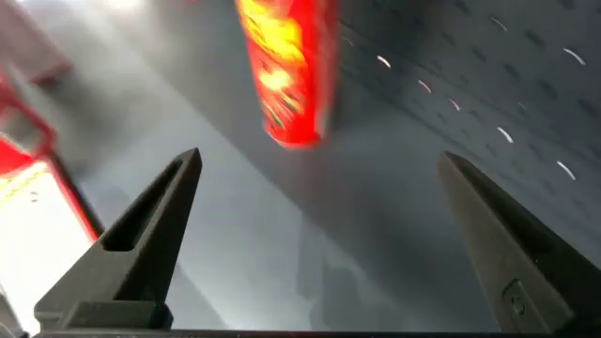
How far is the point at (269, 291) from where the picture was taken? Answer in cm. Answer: 25.2
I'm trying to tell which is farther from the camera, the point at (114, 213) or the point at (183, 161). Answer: point at (114, 213)
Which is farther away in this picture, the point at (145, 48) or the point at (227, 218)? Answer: point at (145, 48)
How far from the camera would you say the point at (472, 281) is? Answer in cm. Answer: 24.6
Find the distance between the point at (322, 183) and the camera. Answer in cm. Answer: 30.1
